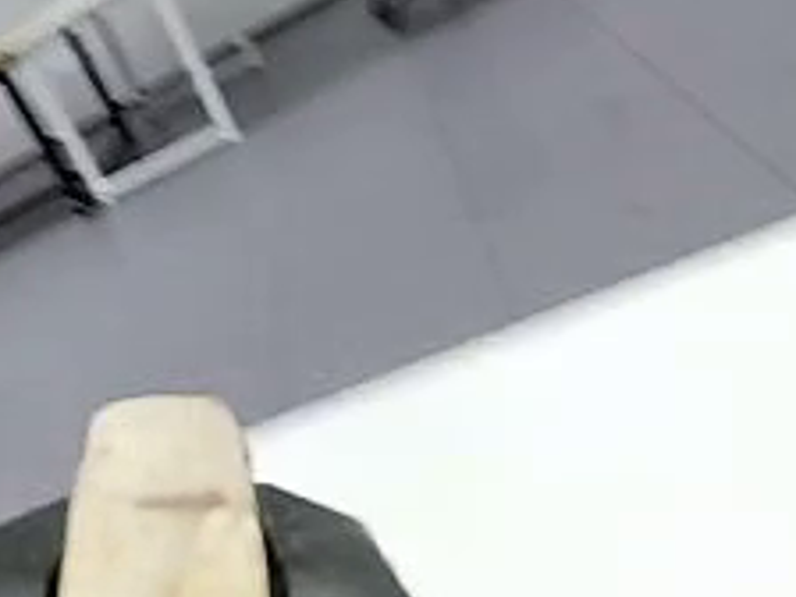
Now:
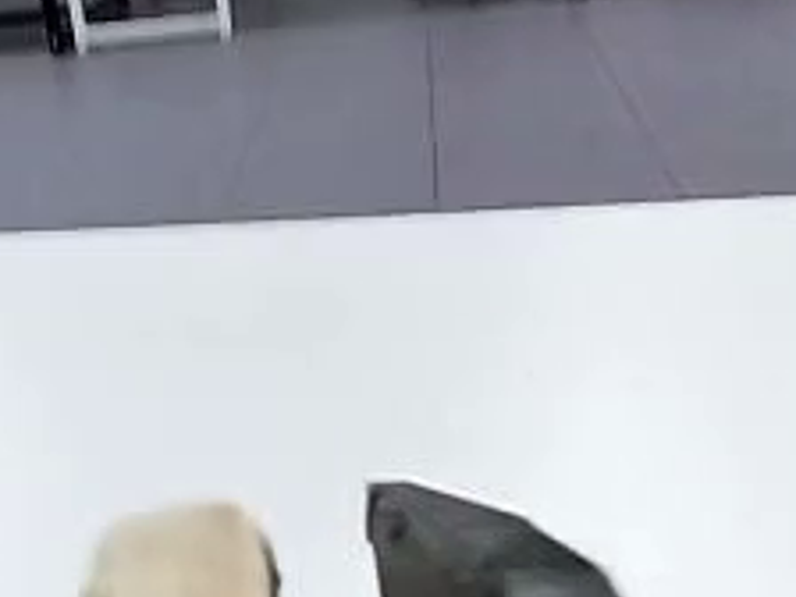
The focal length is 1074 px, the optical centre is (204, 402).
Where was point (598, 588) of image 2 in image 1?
on the gripper
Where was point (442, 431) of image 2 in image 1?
out of view
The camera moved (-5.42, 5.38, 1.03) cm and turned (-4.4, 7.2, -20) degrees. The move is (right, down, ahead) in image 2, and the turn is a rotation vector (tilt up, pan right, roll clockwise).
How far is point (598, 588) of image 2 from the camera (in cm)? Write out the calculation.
In image 1: it moves with the camera, so can't triangulate
Depth ≈ 7.1 cm
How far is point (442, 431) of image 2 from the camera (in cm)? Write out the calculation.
In image 1: out of view, so can't triangulate
Depth ≈ 29.0 cm
